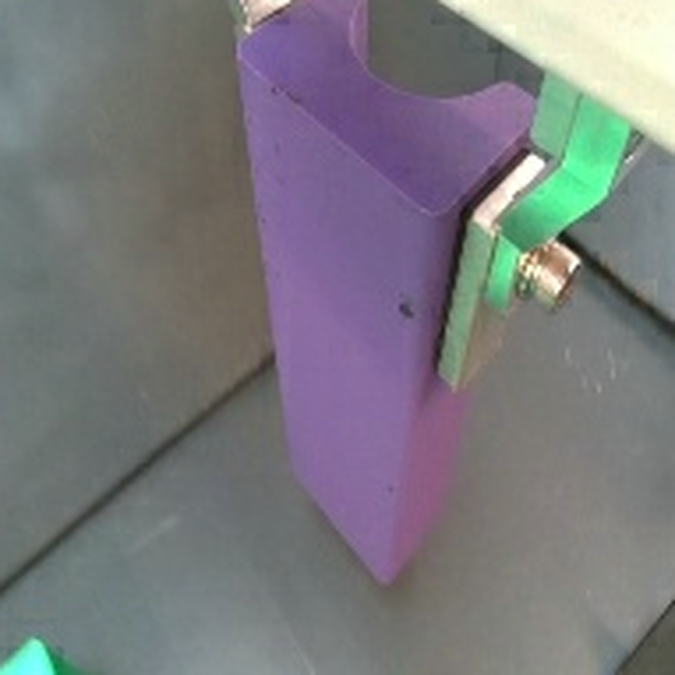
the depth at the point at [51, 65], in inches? 10.4 in.
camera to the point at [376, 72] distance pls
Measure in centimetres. 34.3 cm.
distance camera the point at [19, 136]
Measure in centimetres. 25.9 cm.
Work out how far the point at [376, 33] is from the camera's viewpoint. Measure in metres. 0.342 m.
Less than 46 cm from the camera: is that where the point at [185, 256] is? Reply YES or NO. YES.
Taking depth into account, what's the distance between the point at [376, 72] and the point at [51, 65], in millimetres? 180 mm.
